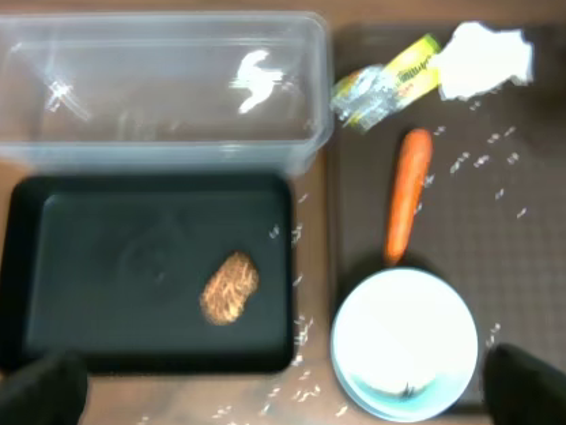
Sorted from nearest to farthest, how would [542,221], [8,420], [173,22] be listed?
1. [8,420]
2. [173,22]
3. [542,221]

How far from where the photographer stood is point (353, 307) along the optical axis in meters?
0.382

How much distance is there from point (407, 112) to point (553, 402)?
43.4 centimetres

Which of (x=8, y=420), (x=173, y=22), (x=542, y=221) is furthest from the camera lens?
(x=542, y=221)

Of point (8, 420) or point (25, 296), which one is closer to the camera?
point (8, 420)

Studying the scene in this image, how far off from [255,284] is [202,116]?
0.191m

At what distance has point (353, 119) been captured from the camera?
0.468 meters

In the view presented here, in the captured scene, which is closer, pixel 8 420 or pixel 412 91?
pixel 8 420

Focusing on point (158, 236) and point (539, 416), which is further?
point (158, 236)

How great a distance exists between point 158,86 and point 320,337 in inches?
12.39

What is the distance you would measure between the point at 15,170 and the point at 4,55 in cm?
11.8

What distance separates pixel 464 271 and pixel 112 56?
16.20 inches

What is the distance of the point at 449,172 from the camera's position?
456 millimetres

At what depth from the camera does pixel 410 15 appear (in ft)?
1.672

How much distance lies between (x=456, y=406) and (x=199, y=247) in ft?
0.928

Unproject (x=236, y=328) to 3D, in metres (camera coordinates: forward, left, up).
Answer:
(0.420, 0.045, -0.110)

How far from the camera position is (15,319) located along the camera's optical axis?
41.1 centimetres

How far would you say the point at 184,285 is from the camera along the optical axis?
0.432 m

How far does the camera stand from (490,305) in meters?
0.422

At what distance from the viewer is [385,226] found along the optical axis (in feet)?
1.453

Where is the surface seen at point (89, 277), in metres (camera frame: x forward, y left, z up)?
(0.435, 0.191, -0.064)

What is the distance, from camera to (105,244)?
0.443 m

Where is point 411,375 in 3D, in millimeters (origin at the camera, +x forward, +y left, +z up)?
(398, -116, -147)
